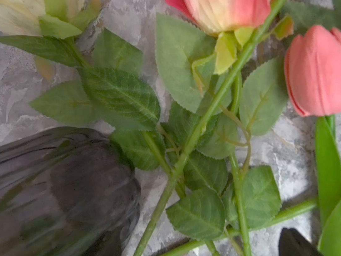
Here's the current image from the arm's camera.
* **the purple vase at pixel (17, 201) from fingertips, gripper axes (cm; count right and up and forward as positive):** (-7.7, 1.8, 0.2)
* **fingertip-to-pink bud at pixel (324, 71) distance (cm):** 9.3
